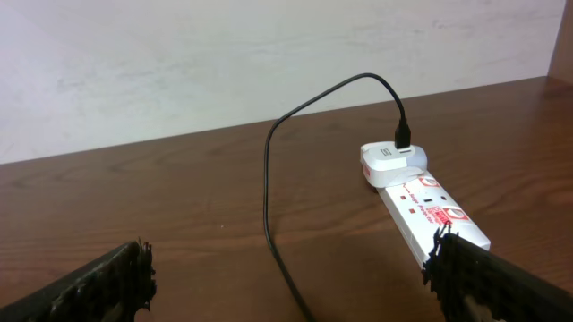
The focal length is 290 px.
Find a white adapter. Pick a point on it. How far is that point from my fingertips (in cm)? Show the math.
Where the fingertips would meet: pixel (283, 266), depth: about 9.5 cm
White adapter: pixel (392, 165), depth: about 34.1 cm
Forward = object depth - fingertip depth = 34.1 - 9.5 = 24.6 cm
Right of the fingertips: about 12.8 cm
Down from the fingertips: about -2.7 cm
Distance = sqrt(forward^2 + right^2 + down^2) = sqrt(24.6^2 + 12.8^2 + (-2.7)^2) = 27.9 cm
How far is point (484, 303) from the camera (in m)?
0.07
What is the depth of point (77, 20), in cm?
51.0
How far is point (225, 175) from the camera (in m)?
0.47
